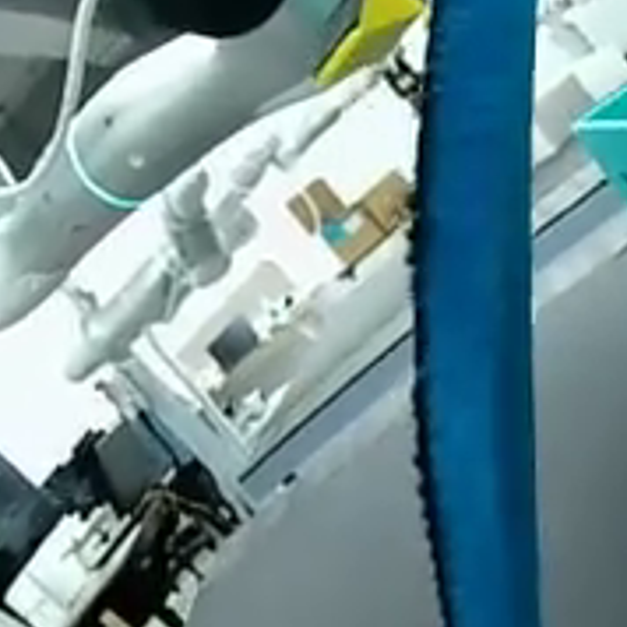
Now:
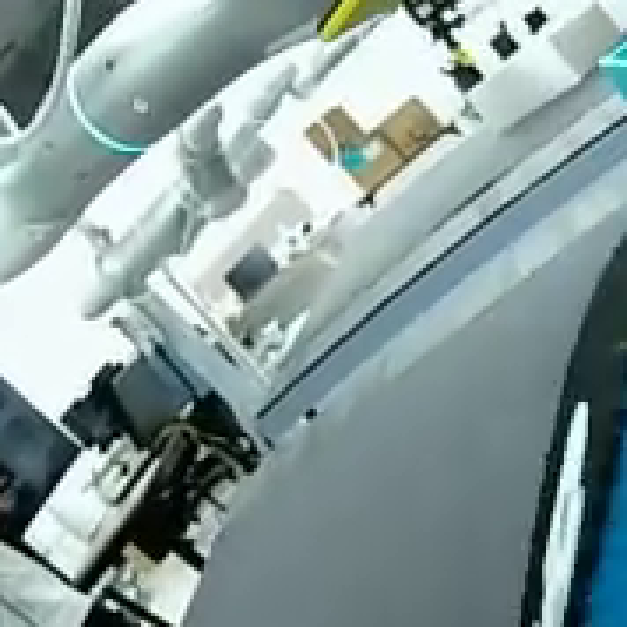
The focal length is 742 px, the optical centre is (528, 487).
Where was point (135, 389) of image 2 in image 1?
[117, 455]
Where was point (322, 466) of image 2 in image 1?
[305, 523]
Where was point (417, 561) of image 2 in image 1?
[395, 604]
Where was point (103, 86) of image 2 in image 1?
[102, 141]
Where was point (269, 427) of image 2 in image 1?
[250, 493]
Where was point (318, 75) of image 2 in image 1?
[301, 146]
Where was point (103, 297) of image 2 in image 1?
[89, 360]
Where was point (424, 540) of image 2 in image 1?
[402, 584]
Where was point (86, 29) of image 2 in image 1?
[87, 86]
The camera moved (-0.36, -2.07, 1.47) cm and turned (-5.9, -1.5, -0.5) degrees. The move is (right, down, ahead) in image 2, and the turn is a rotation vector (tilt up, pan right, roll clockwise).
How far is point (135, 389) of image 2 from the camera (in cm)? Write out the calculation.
Match in image 1: (117, 455)
Lens distortion: too large to triangulate
Estimated depth ≈ 206.7 cm
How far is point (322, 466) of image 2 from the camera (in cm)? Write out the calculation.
Match in image 1: (305, 523)
Lens distortion: too large to triangulate
Estimated depth ≈ 74.4 cm
